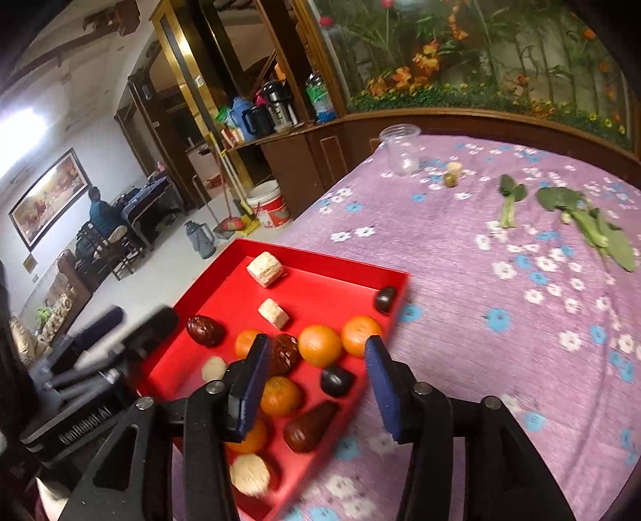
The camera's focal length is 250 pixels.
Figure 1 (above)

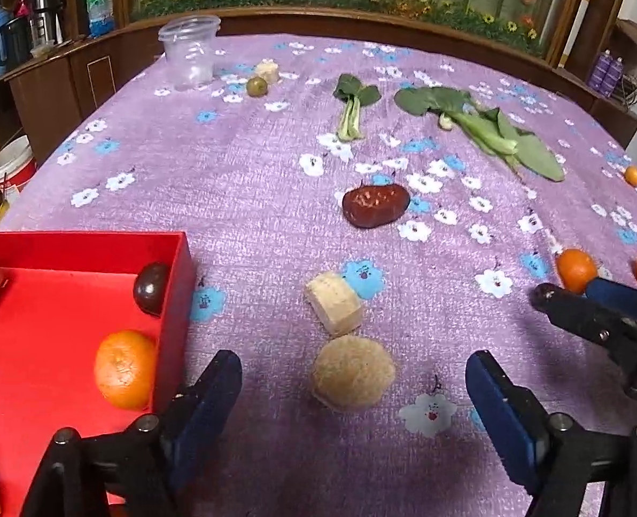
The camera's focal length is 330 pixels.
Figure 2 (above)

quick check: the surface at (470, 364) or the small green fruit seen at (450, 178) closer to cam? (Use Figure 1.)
The surface at (470, 364)
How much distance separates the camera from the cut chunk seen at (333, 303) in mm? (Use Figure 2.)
140 mm
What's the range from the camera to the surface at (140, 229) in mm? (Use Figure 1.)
2779 mm
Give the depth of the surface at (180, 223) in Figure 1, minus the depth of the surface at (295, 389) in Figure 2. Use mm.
3018 mm
